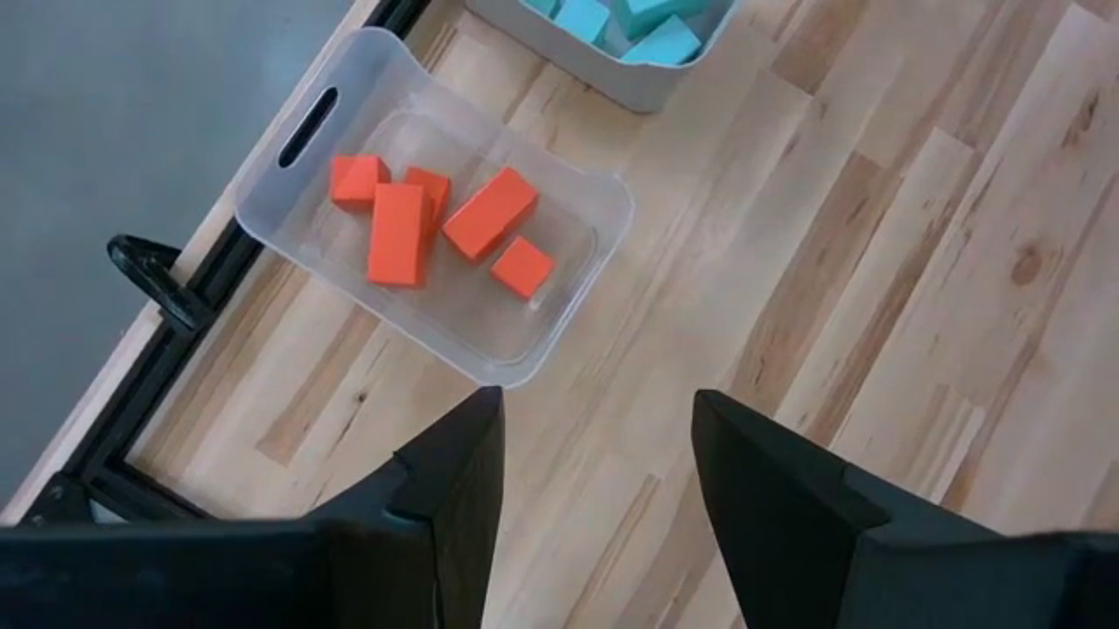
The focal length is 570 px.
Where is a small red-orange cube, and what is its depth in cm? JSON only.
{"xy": [521, 268], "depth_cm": 36.2}
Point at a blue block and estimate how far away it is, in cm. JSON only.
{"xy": [667, 49], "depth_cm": 38.1}
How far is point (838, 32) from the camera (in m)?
0.42
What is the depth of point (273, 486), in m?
0.37
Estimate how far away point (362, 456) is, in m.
0.38
